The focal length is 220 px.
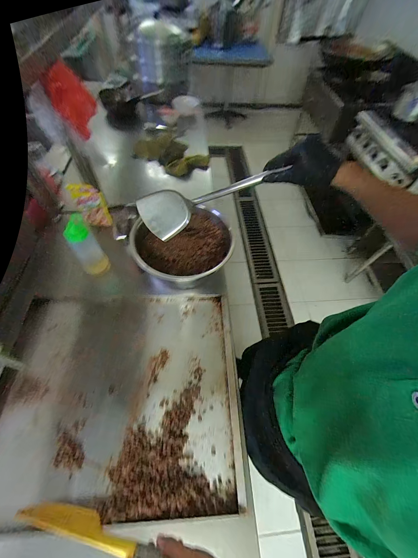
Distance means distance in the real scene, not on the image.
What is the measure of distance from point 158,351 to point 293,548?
3.913 ft

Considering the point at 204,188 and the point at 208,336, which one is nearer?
the point at 208,336

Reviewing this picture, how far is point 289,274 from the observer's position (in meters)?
2.164

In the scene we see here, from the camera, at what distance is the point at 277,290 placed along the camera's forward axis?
176.8 cm

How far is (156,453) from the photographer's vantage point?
0.508 metres

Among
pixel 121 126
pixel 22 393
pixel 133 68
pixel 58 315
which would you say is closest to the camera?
pixel 22 393

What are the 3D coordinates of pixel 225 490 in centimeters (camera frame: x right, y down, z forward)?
(3.7, 47.3, 48.5)

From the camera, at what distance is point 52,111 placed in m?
0.591

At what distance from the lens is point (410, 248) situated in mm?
1507

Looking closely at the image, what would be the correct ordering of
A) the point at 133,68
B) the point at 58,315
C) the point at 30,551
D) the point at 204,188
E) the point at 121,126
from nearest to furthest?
the point at 30,551 → the point at 58,315 → the point at 204,188 → the point at 121,126 → the point at 133,68

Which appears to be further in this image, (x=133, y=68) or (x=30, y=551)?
(x=133, y=68)

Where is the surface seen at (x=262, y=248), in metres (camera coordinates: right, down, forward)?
(0.511, -0.292, 2.069)

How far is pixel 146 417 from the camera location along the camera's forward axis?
554 mm

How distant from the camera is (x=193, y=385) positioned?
594 millimetres

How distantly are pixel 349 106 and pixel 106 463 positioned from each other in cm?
89.6

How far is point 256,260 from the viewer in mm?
1961

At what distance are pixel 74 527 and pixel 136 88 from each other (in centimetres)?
250.6

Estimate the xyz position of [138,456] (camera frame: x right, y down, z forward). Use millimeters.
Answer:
(-164, 412, 504)

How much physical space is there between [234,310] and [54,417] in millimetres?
1240

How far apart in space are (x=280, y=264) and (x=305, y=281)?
0.304 metres

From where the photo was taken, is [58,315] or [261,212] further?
[261,212]

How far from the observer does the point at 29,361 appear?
2.020ft

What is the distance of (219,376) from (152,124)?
5.079 feet
